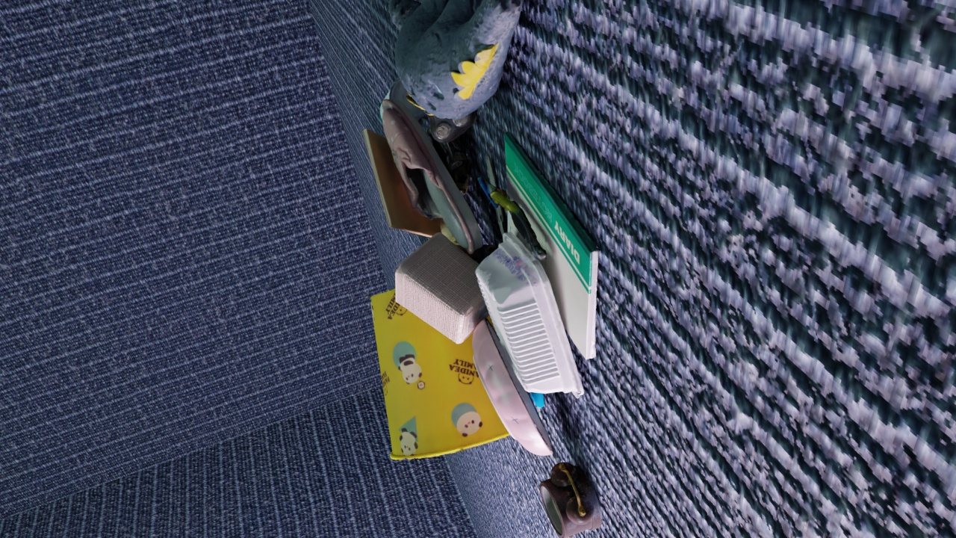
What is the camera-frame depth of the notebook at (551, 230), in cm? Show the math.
Edges: (504, 134), (595, 353)
Real size across the line of sight ≈ 24.6 cm
Size in the image = √((595 - 504)² + (353 - 134)²) = 237 px
Focal length ≈ 690 px
Distance from the camera = focal length · real size / size in the image = 690 · 24.6 / 237 = 71.6 cm
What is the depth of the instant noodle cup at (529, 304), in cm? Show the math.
Edges: (505, 233), (562, 392)
Real size across the line of sight ≈ 19.0 cm
Size in the image = √((562 - 505)² + (392 - 233)²) = 169 px
Distance from the camera = focal length · real size / size in the image = 690 · 19.0 / 169 = 77.6 cm
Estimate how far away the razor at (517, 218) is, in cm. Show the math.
Edges: (479, 177), (543, 258)
Real size across the line of sight ≈ 11.0 cm
Size in the image = √((543 - 479)² + (258 - 177)²) = 103 px
Distance from the camera = focal length · real size / size in the image = 690 · 11.0 / 103 = 73.7 cm
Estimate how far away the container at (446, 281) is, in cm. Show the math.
Edges: (406, 258), (484, 318)
Real size across the line of sight ≈ 13.0 cm
Size in the image = √((484 - 406)² + (318 - 258)²) = 98 px
Distance from the camera = focal length · real size / size in the image = 690 · 13.0 / 98 = 91.5 cm
